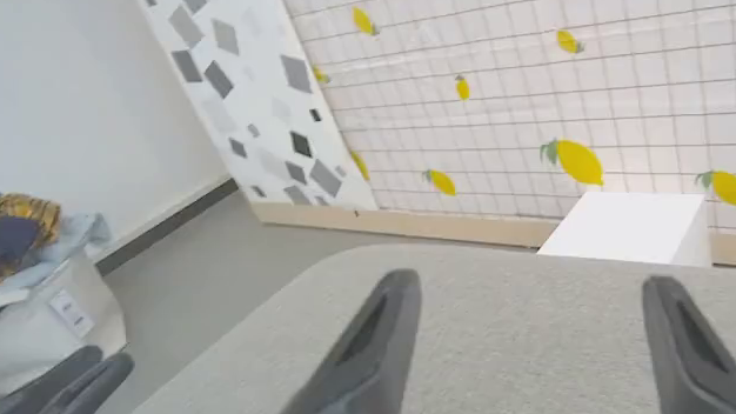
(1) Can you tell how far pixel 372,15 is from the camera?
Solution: 114.7 centimetres, roughly.
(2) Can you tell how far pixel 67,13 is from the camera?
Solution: 194.9 centimetres, roughly.
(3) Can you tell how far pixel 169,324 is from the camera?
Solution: 159.2 centimetres, roughly.
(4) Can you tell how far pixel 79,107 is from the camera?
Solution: 199.0 centimetres, roughly.
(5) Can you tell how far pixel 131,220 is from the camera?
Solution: 212.7 centimetres, roughly.
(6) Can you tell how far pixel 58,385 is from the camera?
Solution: 28.2 centimetres, roughly.
